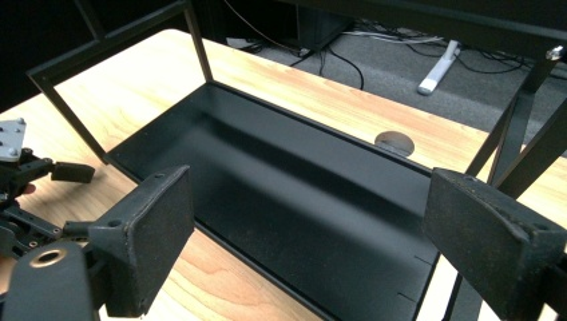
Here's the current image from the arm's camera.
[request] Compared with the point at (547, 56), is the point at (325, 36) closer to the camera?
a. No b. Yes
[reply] a
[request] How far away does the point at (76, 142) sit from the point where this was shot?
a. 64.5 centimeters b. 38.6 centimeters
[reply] b
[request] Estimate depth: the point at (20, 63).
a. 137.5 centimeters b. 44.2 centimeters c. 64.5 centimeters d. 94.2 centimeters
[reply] d
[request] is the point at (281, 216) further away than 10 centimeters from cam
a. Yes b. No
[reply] a
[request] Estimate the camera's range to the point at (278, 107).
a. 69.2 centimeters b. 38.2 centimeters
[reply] b
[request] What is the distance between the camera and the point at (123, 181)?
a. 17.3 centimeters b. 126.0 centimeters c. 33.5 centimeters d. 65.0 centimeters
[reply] c
